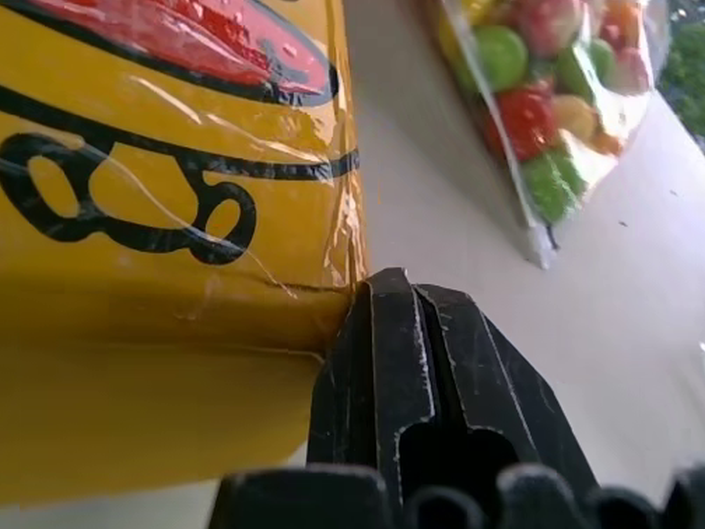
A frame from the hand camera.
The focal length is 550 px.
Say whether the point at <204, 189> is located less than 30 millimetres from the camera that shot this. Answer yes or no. No
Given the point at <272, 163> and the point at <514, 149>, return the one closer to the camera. The point at <272, 163>
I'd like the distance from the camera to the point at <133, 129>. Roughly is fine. 75 millimetres
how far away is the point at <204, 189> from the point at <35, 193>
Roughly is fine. 21 millimetres
